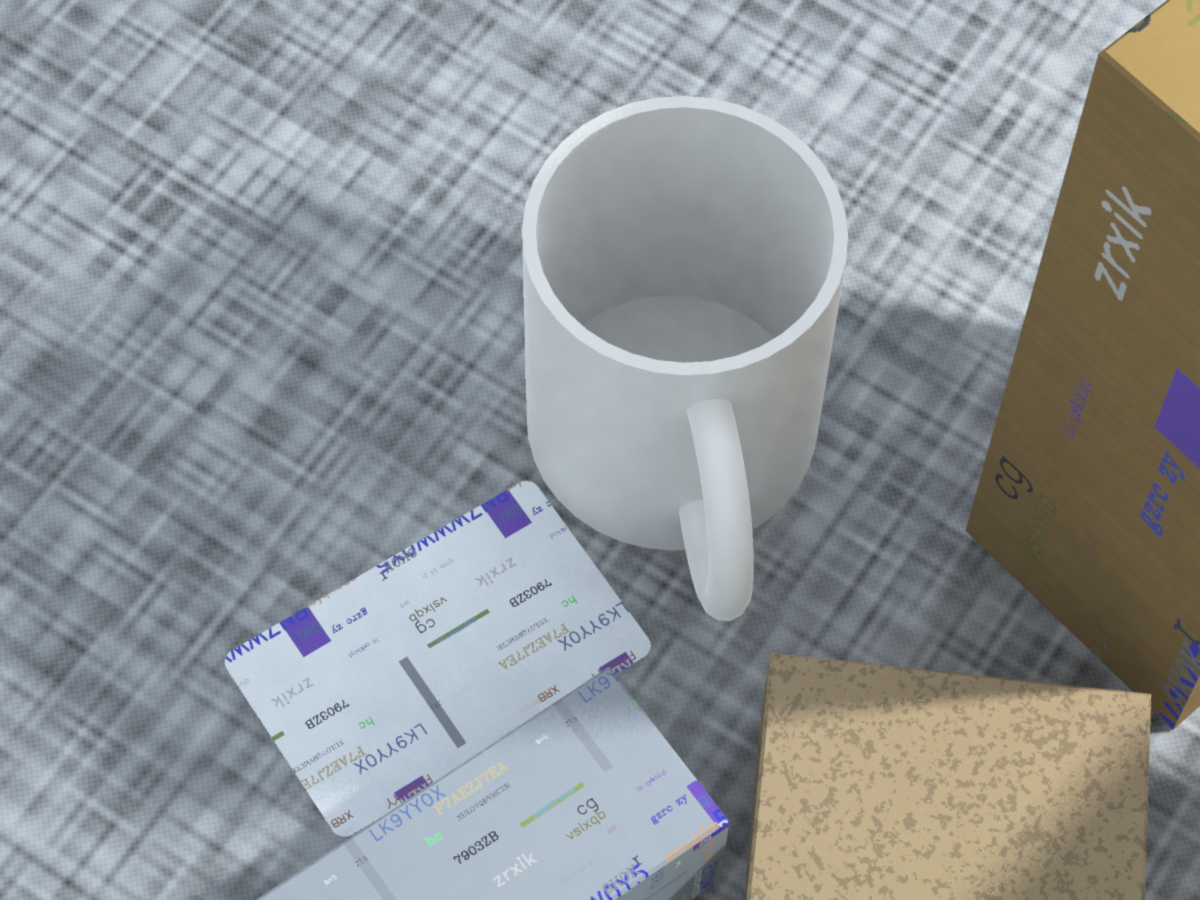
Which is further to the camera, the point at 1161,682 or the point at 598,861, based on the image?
the point at 1161,682

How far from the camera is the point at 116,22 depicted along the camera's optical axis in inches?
30.23

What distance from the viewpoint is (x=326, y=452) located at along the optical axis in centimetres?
71.1

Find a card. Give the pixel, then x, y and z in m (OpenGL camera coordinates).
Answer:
(434, 656), at (-0.038, -0.048, -0.686)

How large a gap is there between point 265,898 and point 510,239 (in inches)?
7.70

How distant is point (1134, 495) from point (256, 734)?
0.680 ft

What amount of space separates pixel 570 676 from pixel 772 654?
0.054 m

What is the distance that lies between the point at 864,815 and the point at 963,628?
0.235 feet

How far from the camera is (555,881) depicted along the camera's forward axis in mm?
621

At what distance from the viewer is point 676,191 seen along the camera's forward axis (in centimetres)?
68.5

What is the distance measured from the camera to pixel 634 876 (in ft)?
2.040

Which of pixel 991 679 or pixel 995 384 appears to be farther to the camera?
pixel 995 384

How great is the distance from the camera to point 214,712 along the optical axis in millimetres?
680

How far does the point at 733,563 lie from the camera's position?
630 mm

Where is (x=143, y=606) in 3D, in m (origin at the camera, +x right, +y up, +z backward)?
(-0.107, -0.037, -0.692)

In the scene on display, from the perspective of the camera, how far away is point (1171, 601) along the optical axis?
0.639m

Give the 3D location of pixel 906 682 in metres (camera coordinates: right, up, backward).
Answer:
(0.068, -0.051, -0.651)
